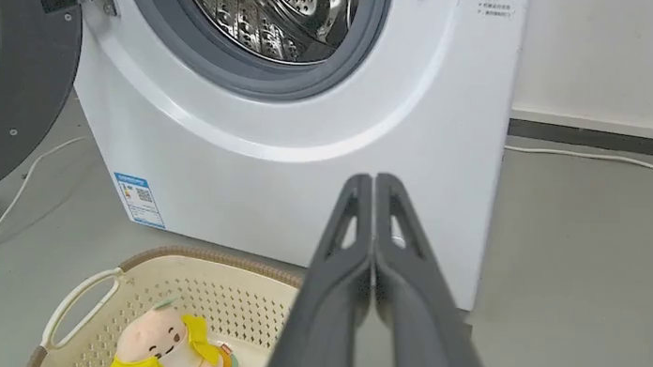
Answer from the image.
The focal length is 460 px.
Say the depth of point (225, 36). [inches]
24.9 in
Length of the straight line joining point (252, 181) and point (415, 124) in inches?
10.3 in
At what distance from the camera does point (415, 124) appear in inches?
19.4 in
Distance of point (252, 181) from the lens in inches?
25.7 in
